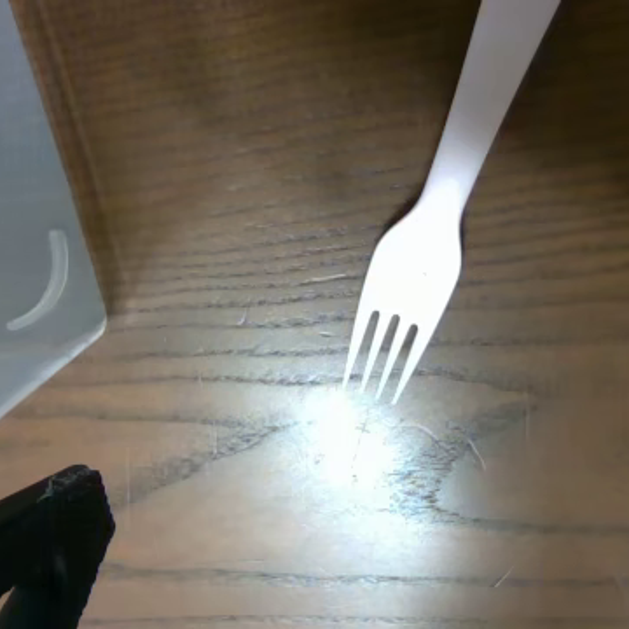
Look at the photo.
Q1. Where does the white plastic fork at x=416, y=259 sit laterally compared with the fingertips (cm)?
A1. Roughly 1.3 cm to the right.

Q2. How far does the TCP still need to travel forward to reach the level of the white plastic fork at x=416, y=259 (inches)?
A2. Around 3.3 in to go.

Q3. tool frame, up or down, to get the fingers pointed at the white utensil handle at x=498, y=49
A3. You'd move up.

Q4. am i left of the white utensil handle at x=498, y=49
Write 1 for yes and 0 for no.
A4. 1

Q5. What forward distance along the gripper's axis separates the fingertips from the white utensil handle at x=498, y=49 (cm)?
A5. About 8.7 cm along the axis.

